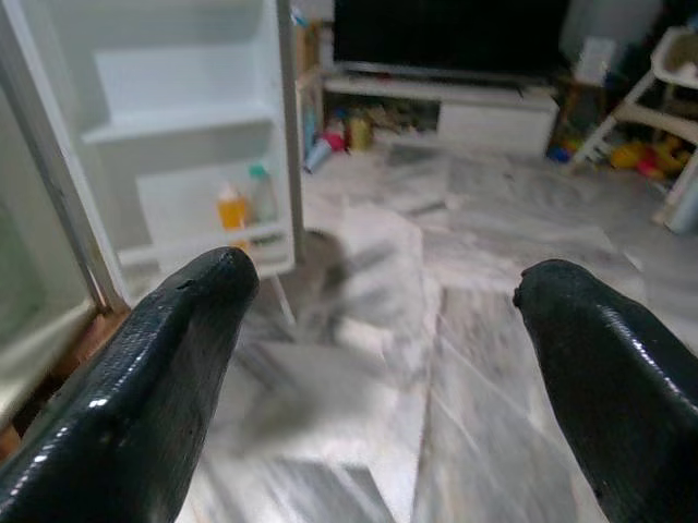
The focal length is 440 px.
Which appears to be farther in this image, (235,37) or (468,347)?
(468,347)

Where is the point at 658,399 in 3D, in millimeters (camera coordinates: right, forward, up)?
(43, 61, -20)

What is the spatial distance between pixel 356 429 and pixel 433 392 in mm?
217

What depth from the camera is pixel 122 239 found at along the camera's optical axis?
0.840 m

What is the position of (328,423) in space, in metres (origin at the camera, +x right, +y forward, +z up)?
(-0.045, 0.991, -0.373)

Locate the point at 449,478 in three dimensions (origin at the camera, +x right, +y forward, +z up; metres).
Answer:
(0.206, 0.900, -0.453)

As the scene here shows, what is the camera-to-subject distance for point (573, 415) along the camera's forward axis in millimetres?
80

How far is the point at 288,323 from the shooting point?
4.067ft

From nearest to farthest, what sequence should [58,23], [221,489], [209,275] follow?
[209,275] < [58,23] < [221,489]

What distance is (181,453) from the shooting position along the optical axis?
0.232 feet

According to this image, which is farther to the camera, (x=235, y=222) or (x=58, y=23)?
(x=235, y=222)

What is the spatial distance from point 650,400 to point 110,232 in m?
0.892

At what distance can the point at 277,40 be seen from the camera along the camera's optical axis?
2.418ft

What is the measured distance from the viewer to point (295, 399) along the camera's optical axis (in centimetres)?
103.9

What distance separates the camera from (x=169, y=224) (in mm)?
915

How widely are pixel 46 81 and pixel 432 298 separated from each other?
42.45 inches

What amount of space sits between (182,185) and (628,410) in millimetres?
913

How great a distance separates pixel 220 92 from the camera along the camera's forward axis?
2.658 feet

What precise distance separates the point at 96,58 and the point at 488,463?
3.442ft

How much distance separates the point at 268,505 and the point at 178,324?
35.93 inches

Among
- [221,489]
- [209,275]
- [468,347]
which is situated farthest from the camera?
[468,347]

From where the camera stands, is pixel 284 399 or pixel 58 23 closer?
pixel 58 23

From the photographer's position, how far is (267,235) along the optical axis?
951mm
